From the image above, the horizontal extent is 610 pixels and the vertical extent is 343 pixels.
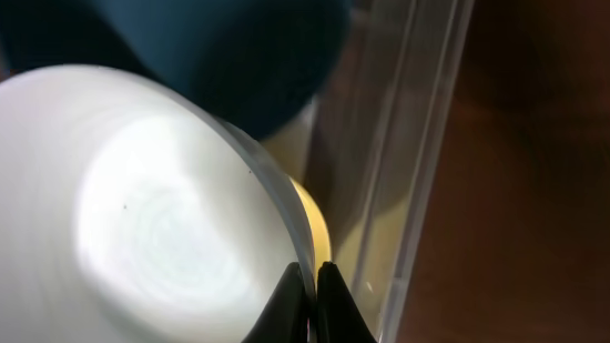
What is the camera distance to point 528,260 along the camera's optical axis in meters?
0.283

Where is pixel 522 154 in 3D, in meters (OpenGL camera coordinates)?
(0.169, 0.013, -0.275)

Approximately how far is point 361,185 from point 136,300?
0.581 feet

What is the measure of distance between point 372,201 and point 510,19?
17.4 cm

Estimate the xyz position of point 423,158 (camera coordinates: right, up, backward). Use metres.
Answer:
(0.090, 0.010, -0.273)

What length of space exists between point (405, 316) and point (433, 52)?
0.205m

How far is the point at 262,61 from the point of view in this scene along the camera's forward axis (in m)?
0.230

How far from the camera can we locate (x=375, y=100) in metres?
0.268

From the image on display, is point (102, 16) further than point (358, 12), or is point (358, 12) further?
point (358, 12)

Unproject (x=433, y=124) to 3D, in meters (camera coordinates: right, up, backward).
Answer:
(0.098, 0.035, -0.271)

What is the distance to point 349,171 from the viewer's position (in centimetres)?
27.0

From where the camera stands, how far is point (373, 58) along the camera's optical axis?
26.5 cm

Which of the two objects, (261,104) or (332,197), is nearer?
(261,104)

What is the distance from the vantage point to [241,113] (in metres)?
0.224

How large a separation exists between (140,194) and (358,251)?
0.612ft

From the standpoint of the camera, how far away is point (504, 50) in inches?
10.53

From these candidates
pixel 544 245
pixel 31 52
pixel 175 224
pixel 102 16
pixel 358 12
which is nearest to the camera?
pixel 175 224

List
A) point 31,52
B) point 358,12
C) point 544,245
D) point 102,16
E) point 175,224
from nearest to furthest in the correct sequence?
1. point 175,224
2. point 31,52
3. point 102,16
4. point 358,12
5. point 544,245

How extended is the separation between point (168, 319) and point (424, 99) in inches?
8.80

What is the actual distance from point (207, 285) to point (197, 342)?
0.023 m

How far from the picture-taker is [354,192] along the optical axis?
0.892 ft

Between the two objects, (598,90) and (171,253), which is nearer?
(171,253)

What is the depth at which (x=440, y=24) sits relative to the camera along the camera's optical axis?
265mm
